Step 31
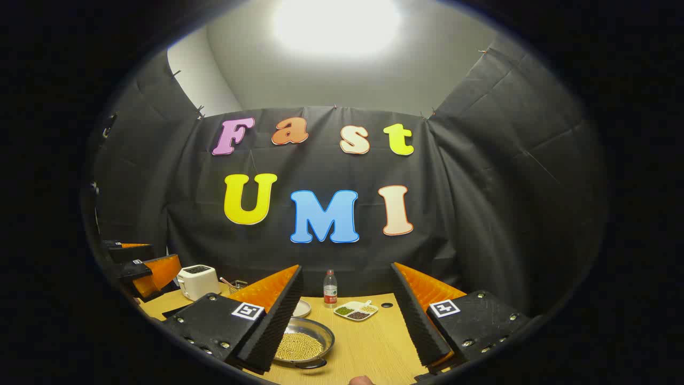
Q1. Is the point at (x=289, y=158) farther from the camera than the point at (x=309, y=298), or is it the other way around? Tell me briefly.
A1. It's the point at (x=289, y=158).

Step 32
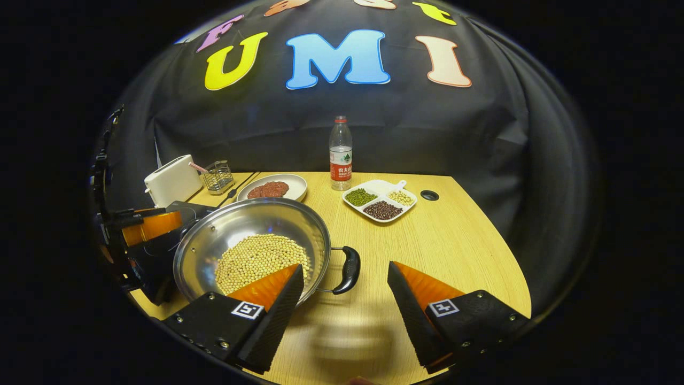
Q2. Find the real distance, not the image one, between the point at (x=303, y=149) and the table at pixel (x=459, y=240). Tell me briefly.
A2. About 56.0 cm, straight-line.

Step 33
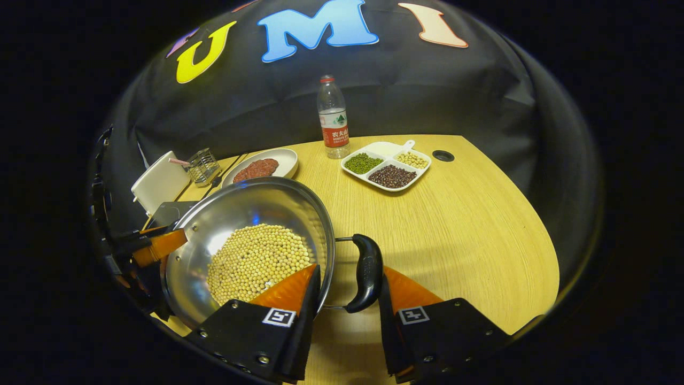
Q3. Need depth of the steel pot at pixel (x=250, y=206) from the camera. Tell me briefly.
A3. 24.0 cm.

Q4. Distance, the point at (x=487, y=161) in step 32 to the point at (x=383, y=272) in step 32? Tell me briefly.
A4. It's about 56.8 cm.

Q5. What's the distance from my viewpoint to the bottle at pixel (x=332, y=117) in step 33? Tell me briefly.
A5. Depth: 33.2 cm.

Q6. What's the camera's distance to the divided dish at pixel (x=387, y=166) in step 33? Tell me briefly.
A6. Close to 33.0 cm.

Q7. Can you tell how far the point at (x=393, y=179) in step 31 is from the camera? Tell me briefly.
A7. Roughly 92.8 cm from the viewpoint.

